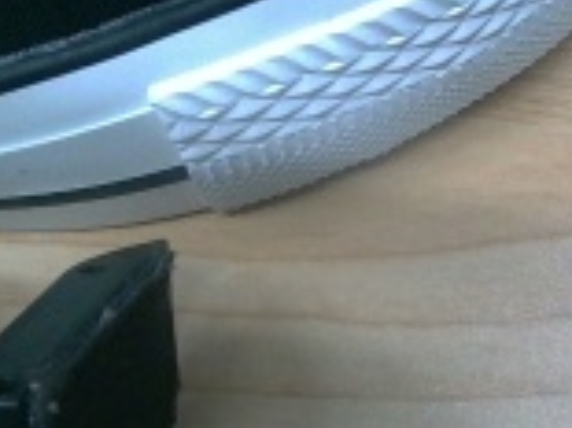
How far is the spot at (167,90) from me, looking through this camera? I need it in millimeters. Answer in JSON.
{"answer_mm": 95}
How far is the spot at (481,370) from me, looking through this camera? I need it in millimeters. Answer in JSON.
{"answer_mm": 105}
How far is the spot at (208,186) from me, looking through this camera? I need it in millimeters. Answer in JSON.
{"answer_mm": 109}
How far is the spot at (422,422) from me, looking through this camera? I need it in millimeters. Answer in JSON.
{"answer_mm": 102}
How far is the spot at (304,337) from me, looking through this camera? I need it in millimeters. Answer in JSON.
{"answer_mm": 110}
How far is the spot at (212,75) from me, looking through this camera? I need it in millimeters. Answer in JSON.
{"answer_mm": 95}
